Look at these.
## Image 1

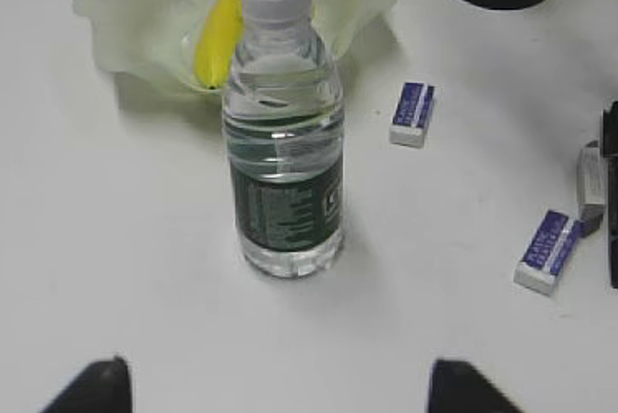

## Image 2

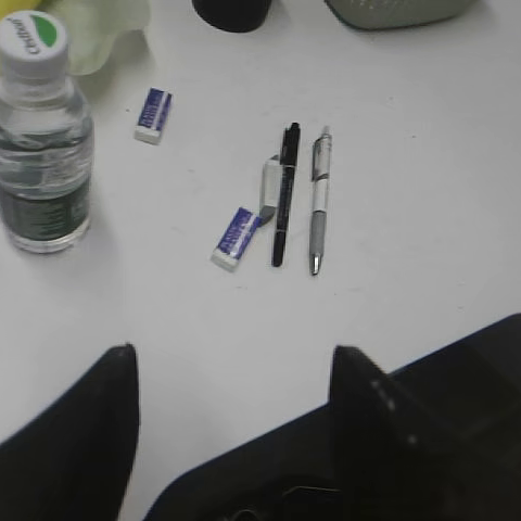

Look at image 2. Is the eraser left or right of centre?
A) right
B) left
B
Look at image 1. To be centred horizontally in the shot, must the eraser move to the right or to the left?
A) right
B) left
B
